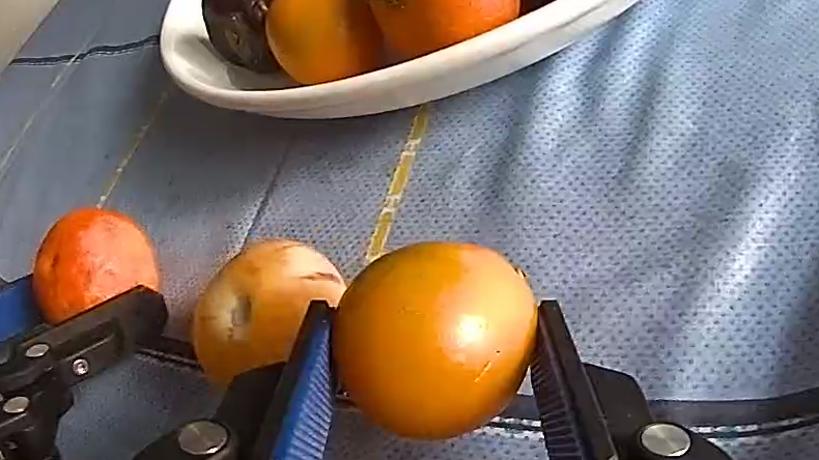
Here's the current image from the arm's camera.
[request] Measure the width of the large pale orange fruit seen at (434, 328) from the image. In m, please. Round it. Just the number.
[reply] 0.03
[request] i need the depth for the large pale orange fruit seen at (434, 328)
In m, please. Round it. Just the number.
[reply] 0.10
